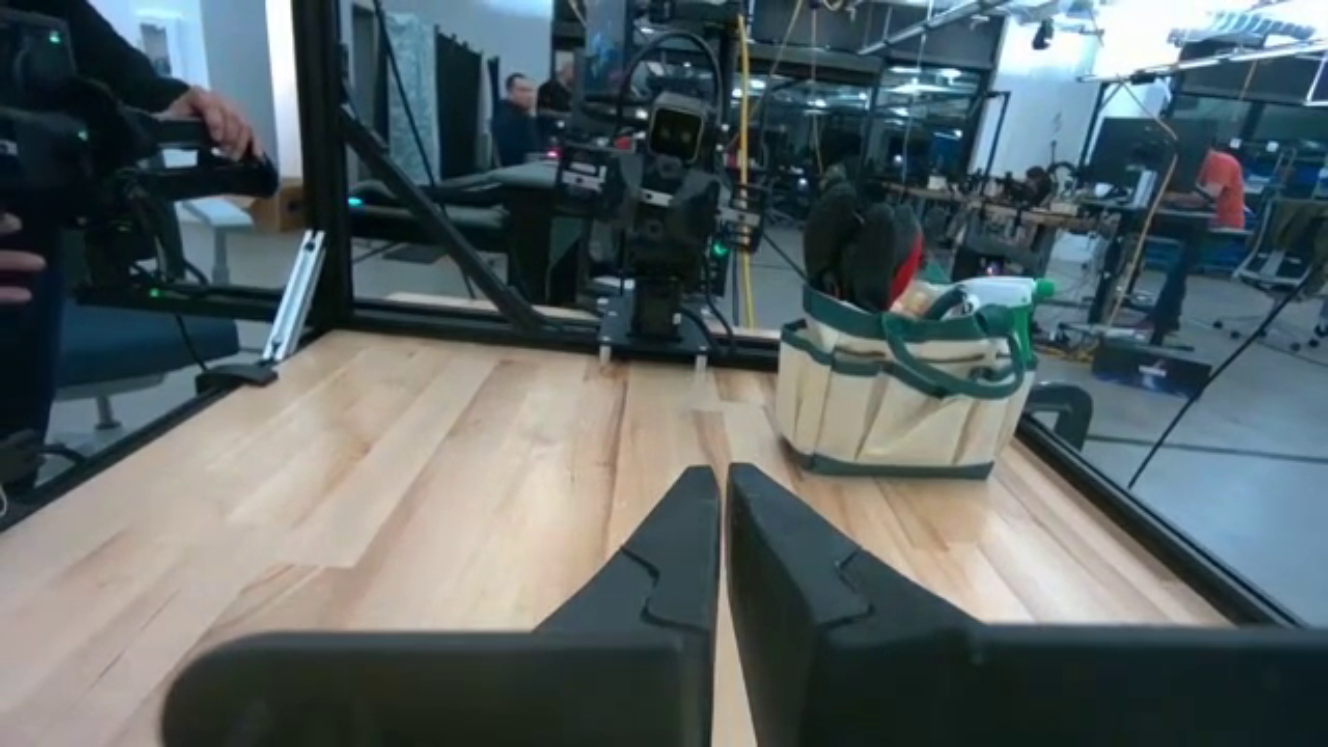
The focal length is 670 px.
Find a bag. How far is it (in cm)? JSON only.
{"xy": [901, 395], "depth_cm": 49.9}
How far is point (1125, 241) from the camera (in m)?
4.18
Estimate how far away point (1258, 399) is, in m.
3.79
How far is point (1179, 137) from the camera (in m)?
3.85
